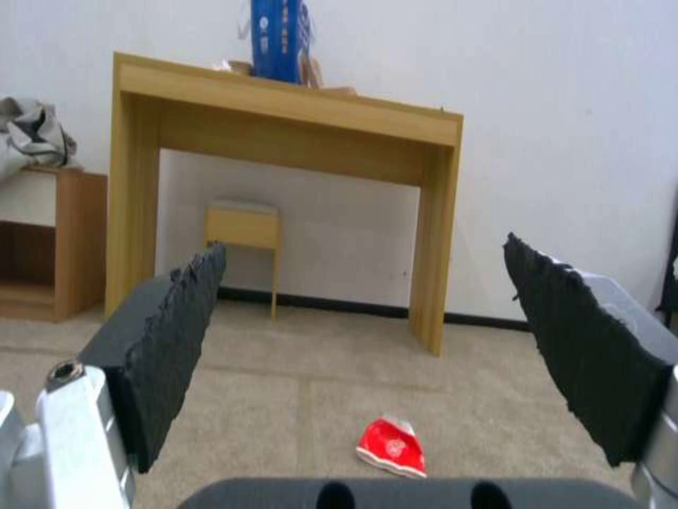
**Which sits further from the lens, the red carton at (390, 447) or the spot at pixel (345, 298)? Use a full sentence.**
Of the spot at pixel (345, 298) and the red carton at (390, 447), the more distant from the viewpoint is the spot at pixel (345, 298).

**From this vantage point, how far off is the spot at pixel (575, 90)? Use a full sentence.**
The z-distance from the camera to the spot at pixel (575, 90) is 190 cm.

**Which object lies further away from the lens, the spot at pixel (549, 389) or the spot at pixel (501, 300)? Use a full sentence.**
Between the spot at pixel (549, 389) and the spot at pixel (501, 300), the one lying at greater depth is the spot at pixel (501, 300).

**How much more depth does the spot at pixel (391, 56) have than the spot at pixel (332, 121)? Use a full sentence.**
The spot at pixel (391, 56) is more remote from the camera than the spot at pixel (332, 121) by 39 cm.

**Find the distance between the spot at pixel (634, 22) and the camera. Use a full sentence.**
The distance between the lens and the spot at pixel (634, 22) is 188 cm.

